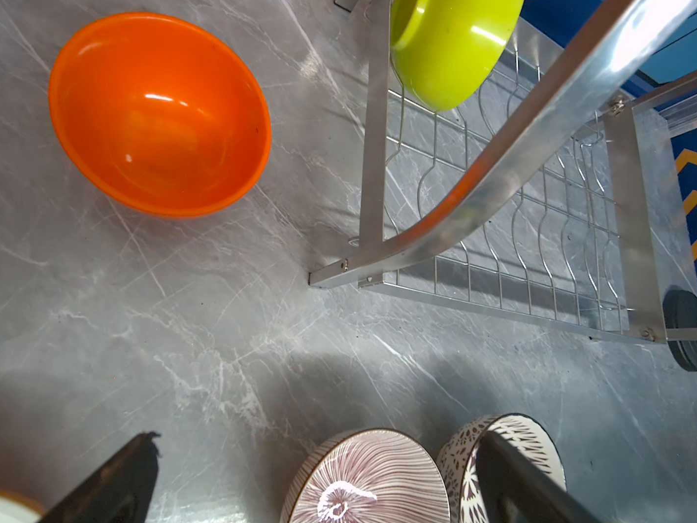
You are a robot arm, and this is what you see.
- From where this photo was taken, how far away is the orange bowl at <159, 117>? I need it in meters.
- 0.199 meters.
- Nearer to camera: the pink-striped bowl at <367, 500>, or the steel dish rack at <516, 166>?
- The steel dish rack.
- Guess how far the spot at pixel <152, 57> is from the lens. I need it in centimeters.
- 18.4 centimeters.
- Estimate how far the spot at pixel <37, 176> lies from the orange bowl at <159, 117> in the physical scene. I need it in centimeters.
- 7.8 centimeters.
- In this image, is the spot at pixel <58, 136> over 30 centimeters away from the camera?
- No.
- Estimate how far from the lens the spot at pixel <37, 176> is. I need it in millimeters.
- 181 millimeters.
